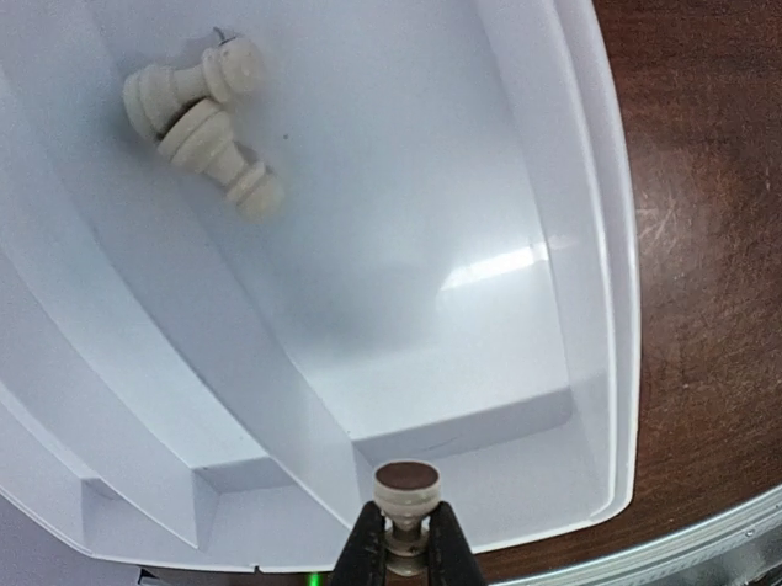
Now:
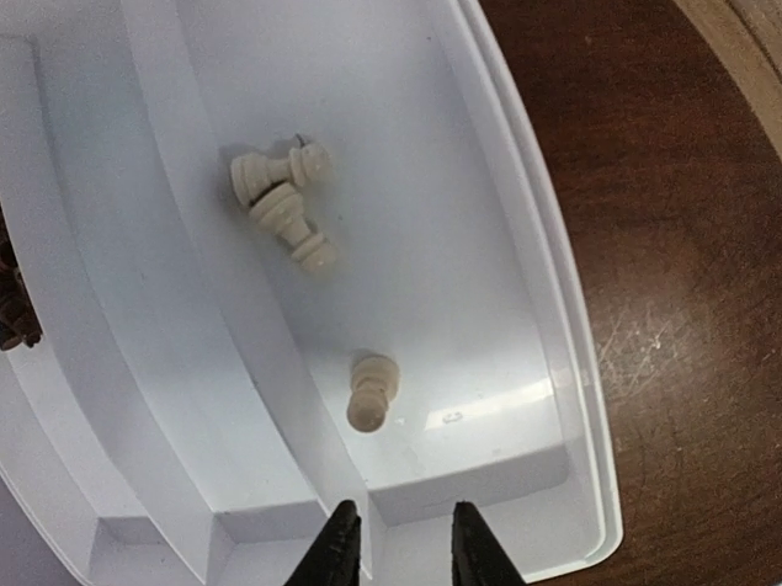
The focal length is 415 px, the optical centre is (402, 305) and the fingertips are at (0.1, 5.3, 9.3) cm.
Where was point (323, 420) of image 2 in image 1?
[293, 384]
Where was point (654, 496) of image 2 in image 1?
[654, 428]
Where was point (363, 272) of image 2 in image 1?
[324, 204]
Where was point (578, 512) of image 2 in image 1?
[581, 461]
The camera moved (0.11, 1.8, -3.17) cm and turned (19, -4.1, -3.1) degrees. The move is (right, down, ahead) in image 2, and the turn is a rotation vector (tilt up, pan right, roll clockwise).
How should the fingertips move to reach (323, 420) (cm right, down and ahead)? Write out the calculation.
Match in image 1: (293, 384)
Lens distortion: small
With the camera's turn undone = (293, 384) rotated by (-19, 4.1, 3.1) degrees = (304, 533)
Parallax in y = 533 - 420 = 113 px
Pixels from centre = 533 - 305 = 228 px
Depth = (focal length * move down - pixels from centre * move ahead) / parallax = (415 * 1.8 - 228 * (-3.17)) / 113 = (747 - (-722.76)) / 113 = 1469.76 / 113 = 13.0 cm
Right of the camera ≈ -2.6 cm
Down from the camera ≈ 3.7 cm
From the fingertips = (right, down, depth) - fingertips = (-2.6, 3.7, 13.0) - (0.1, 5.3, 9.3) = (-2.7, -1.6, 3.7) cm
Between the fingers? no
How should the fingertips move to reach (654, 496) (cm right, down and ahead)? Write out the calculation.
Match in image 1: (654, 428)
Lens distortion: too large to triangulate
Depth ≈ 14.5 cm
Right of the camera ≈ 11.0 cm
Down from the camera ≈ 8.3 cm
From the fingertips = (right, down, depth) - fingertips = (11.0, 8.3, 14.5) - (0.1, 5.3, 9.3) = (10.9, 3.0, 5.2) cm
Between the fingers? no
